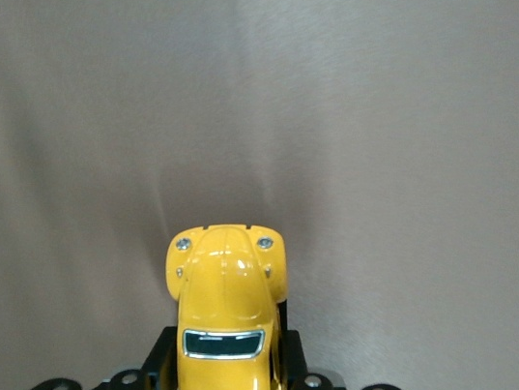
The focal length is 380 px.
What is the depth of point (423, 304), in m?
0.18
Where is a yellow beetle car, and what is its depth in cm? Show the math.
Pixel: (226, 278)
Opposite edges: (177, 337), (280, 337)
Apparent size = 280 - 177 = 103 px
Actual size ≈ 3.9 cm
Depth = focal length × actual size / apparent size = 380 × 3.9 / 103 = 14.4 cm
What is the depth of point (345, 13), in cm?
15.5
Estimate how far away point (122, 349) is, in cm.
19.4
